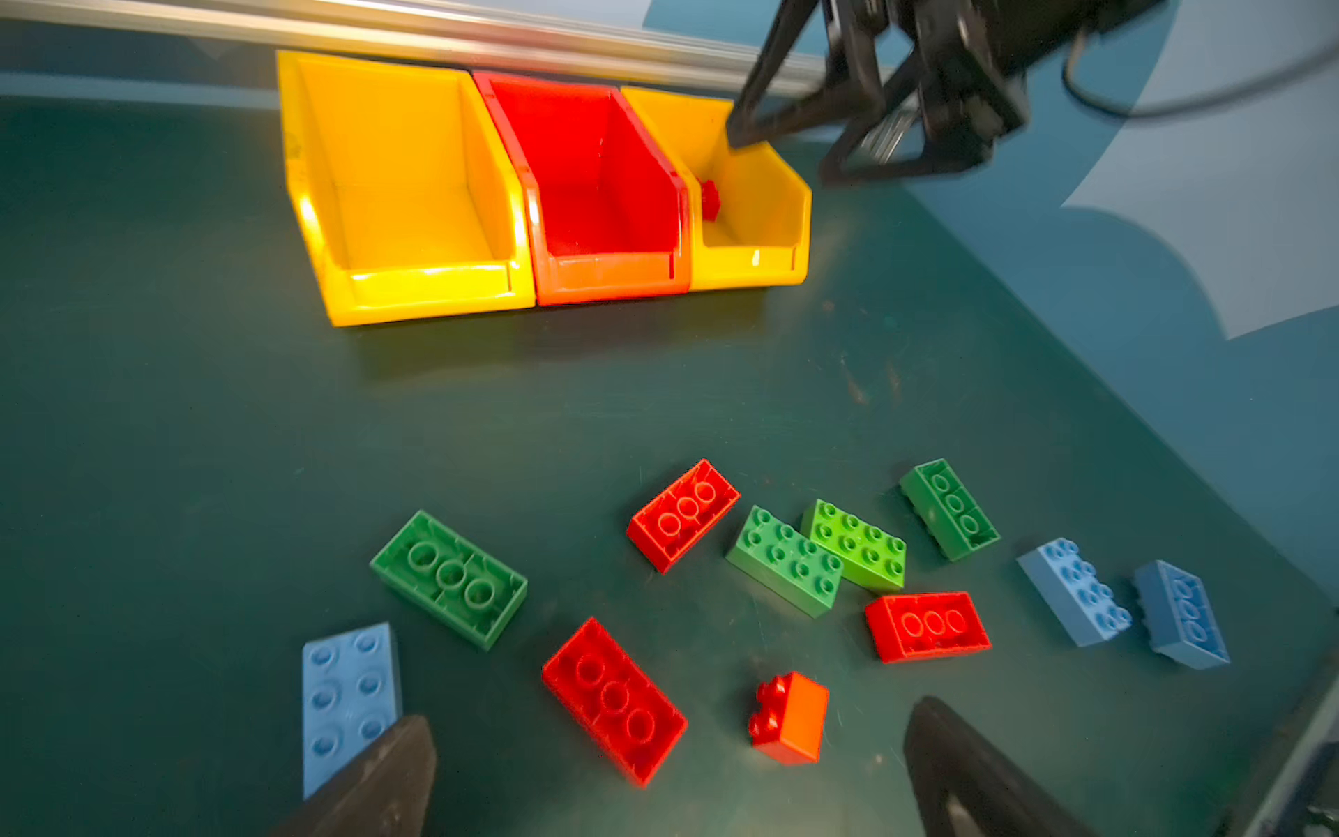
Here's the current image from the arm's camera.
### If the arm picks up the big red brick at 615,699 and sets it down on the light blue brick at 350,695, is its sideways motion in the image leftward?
Yes

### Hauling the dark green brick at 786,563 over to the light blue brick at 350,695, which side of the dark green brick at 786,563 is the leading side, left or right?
Left

